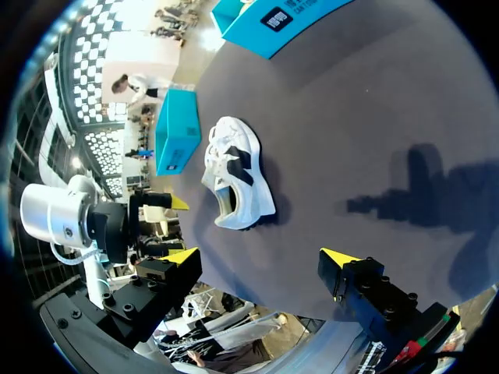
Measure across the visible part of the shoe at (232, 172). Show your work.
Actual span: about 13.1 cm
Endpoints: (201, 180), (259, 166)
Apparent span = sqrt((259 - 201)^2 + (180 - 166)^2) = 60 px
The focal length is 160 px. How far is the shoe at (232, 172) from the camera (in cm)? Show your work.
Depth = focal length * actual span / apparent span = 160 * 13.1 / 60 = 34.9 cm
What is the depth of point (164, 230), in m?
2.675
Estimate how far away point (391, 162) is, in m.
0.182
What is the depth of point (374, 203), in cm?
20.9
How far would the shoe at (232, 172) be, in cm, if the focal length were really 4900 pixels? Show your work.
Depth = focal length * actual span / apparent span = 4900 * 13.1 / 60 = 1069.8 cm
